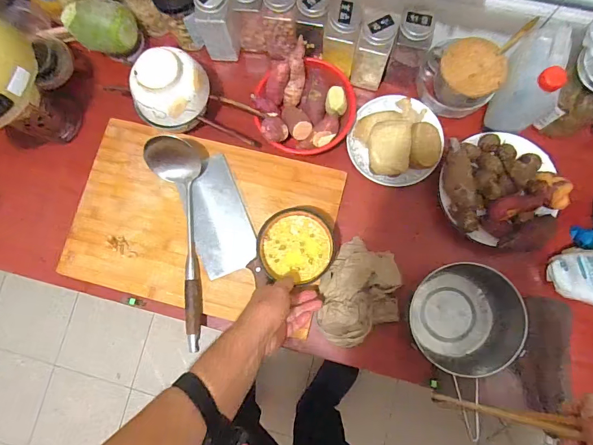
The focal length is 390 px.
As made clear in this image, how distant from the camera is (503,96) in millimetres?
643

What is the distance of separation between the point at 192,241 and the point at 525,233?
0.557 meters

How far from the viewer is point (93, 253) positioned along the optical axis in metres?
0.692

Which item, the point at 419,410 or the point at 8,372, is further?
the point at 8,372

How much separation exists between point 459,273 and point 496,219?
0.354ft

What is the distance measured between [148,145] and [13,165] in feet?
1.027

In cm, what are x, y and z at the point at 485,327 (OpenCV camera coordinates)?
(31.2, 17.4, 63.9)

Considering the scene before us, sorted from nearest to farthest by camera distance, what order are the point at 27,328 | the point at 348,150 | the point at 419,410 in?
the point at 348,150
the point at 419,410
the point at 27,328

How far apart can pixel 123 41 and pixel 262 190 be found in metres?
0.375

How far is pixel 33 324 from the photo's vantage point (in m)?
1.460

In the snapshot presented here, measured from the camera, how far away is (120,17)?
0.684 metres

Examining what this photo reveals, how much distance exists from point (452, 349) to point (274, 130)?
47.1 centimetres

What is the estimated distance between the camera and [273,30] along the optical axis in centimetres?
68.6

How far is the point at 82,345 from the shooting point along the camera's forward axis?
144.2 centimetres

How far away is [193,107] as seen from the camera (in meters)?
0.641

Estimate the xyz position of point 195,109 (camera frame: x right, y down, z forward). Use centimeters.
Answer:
(-16.8, -18.9, 64.5)

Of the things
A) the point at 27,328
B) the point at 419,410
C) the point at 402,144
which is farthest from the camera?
the point at 27,328

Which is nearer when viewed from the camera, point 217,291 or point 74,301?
point 217,291

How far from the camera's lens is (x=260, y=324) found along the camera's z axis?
18.77 inches

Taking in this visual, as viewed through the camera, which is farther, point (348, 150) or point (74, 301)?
point (74, 301)

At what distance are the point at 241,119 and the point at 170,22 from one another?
0.215 meters

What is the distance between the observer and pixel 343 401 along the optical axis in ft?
4.217

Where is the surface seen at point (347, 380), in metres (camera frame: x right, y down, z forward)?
(0.166, 0.513, 1.256)
